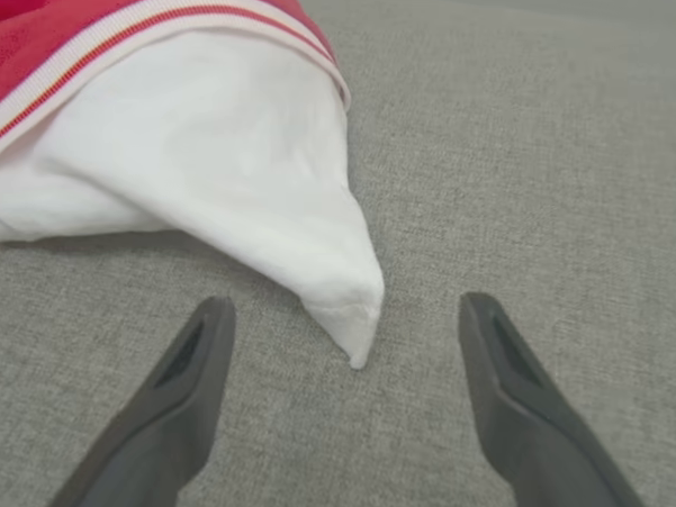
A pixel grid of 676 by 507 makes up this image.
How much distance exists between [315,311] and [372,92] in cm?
11.1

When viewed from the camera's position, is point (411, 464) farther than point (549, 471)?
Yes

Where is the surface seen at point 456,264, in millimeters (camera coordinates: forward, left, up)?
(157, -32, -3)

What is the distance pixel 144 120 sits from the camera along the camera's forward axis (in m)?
0.137

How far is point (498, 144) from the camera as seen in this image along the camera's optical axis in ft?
0.621

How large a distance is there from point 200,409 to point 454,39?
19.9cm

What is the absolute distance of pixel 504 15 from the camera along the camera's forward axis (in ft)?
0.804

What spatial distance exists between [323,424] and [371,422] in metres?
0.011

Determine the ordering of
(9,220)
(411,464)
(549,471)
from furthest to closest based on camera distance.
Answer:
(9,220) > (411,464) > (549,471)

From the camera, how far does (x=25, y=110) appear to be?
0.478 ft

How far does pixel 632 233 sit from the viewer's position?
0.544ft

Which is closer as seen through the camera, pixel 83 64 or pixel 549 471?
pixel 549 471

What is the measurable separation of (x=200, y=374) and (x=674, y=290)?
132 mm

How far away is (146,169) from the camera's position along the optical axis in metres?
0.131

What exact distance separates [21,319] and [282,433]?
7.5 centimetres

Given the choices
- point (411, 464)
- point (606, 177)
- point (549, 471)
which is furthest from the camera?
point (606, 177)

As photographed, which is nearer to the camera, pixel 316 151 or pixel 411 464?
pixel 411 464

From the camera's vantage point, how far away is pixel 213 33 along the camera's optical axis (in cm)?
14.8

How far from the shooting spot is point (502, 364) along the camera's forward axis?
84 millimetres

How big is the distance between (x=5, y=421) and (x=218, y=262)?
0.204 ft

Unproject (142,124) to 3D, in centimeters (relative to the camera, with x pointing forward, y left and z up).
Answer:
(13.6, 5.0, 3.2)

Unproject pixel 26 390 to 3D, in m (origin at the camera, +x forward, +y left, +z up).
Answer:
(0.132, 0.075, -0.033)

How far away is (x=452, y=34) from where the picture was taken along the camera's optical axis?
0.770ft
